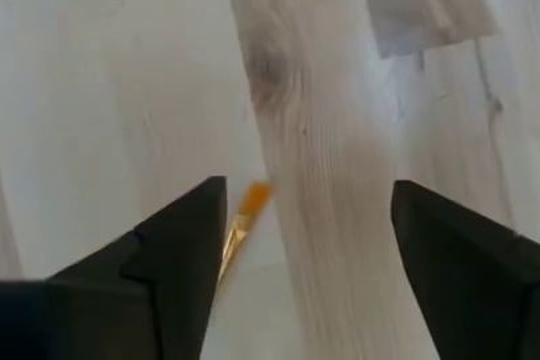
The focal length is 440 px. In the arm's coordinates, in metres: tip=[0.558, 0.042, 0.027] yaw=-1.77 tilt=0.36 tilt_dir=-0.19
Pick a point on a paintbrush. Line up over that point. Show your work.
Paintbrush: pixel (252, 200)
Going straight down, the gripper lands at: (304, 179)
Offset right in the picture ≈ -0.017 m
Offset up in the picture ≈ -0.007 m
Picture right, in the arm's axes = (cos(yaw), sin(yaw)) = (cos(-1.77), sin(-1.77)) = (-0.198, -0.980)
Picture up, in the arm's axes = (-sin(yaw), cos(yaw)) = (0.980, -0.198)
Move = offset right * picture right + offset up * picture up = -0.017 * (-0.198, -0.980) + (-0.007) * (0.980, -0.198) = (-0.003, 0.018) m
Target = tip + move = (0.558, 0.042) + (-0.003, 0.018) = (0.555, 0.060) m
Length of the move = sqrt((-0.003)^2 + 0.018^2) = 0.018 m
Already lined up (within 0.02 m)? 0.018 < 0.02, so yes
